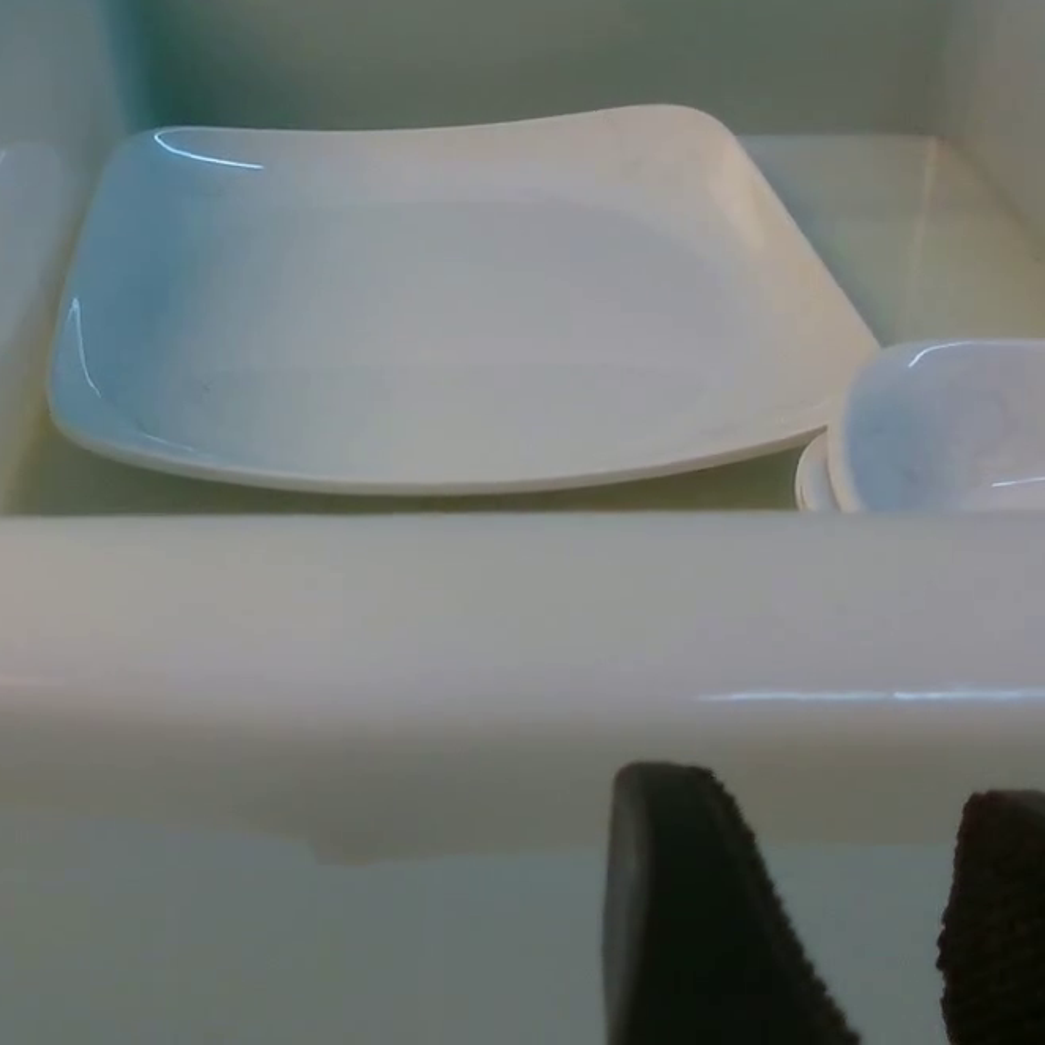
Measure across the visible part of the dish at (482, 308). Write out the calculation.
Real size ~ 24.1 cm
Edges: (59, 324), (838, 287)
Apparent size = sqrt((838 - 59)**2 + (324 - 287)**2) = 780 px
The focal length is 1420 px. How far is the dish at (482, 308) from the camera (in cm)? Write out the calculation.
Depth = focal length * real size / apparent size = 1420 * 24.1 / 780 = 43.9 cm
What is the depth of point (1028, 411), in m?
0.35
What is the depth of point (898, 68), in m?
0.56
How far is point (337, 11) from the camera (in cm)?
56.0
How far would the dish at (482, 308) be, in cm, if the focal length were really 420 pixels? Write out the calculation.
Depth = focal length * real size / apparent size = 420 * 24.1 / 780 = 13.0 cm
